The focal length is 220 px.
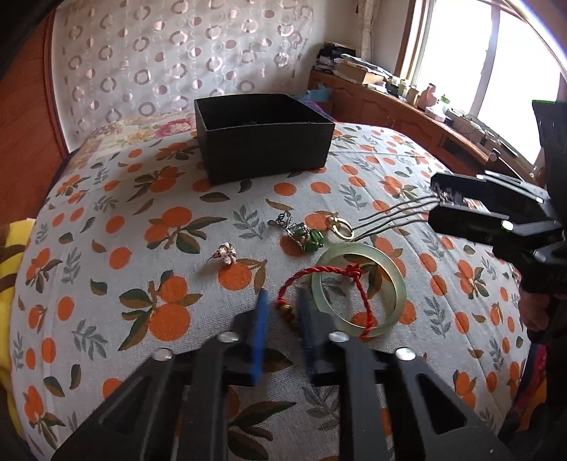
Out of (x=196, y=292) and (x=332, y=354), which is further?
(x=196, y=292)

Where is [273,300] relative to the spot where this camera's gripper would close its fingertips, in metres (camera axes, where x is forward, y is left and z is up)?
(0.002, 0.006, -0.002)

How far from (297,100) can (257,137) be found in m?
0.118

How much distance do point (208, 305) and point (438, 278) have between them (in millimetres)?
187

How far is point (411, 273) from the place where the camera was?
0.516 ft

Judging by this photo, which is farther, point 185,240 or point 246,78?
point 246,78

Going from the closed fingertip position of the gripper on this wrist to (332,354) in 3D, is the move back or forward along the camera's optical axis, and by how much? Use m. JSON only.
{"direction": "back", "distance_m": 0.059}

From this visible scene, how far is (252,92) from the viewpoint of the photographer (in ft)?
5.618

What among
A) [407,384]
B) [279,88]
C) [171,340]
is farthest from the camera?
[279,88]

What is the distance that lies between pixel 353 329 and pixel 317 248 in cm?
6.5

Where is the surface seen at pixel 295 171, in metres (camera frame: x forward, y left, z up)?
(0.223, -0.013, 0.074)

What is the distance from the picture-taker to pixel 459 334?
0.404ft

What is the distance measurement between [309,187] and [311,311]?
5.66 inches

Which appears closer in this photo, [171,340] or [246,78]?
[171,340]

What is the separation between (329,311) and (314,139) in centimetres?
16.1

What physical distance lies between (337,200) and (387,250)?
0.221 ft

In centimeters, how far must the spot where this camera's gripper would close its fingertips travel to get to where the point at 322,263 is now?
4.1

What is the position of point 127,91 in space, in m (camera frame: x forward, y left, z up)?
(1.159, 1.334, 1.279)

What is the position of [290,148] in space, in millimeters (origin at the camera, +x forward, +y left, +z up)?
(197, -7, 89)

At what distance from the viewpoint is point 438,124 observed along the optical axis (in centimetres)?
92.0

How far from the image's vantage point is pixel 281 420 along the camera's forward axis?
86 millimetres

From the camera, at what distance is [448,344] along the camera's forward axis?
0.118 metres

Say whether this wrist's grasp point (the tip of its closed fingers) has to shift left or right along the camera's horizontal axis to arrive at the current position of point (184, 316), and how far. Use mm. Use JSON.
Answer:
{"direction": "left", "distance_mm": 59}

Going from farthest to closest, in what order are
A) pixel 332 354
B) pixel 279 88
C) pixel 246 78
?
pixel 279 88 > pixel 246 78 > pixel 332 354

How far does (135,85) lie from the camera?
1.163m

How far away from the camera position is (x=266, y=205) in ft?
0.612

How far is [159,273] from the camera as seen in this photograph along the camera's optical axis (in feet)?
0.433
